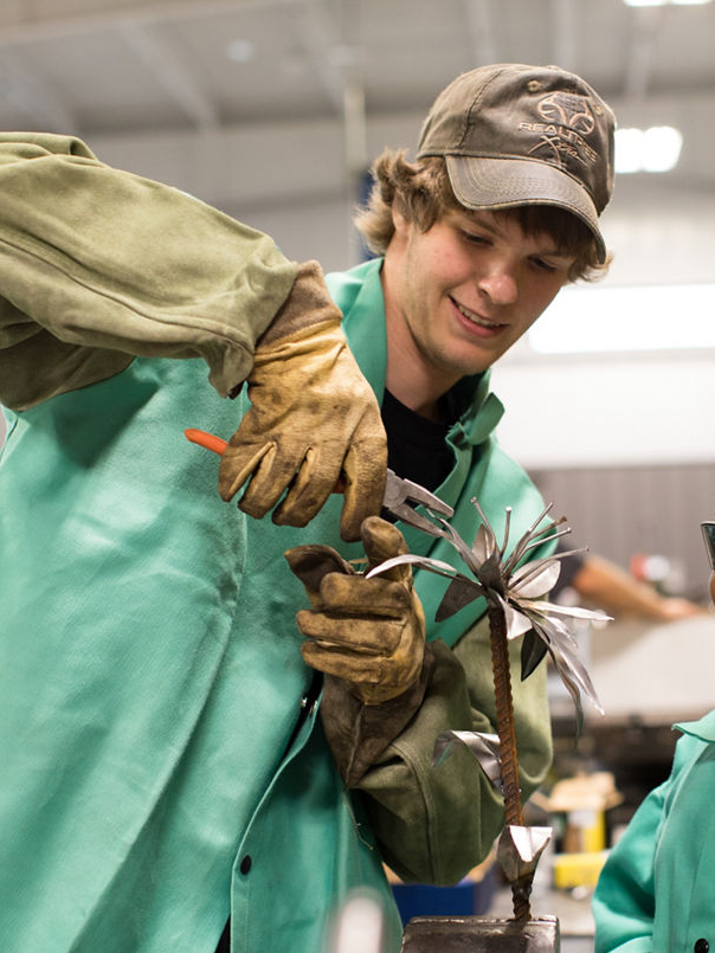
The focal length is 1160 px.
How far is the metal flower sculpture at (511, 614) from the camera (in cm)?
105.3
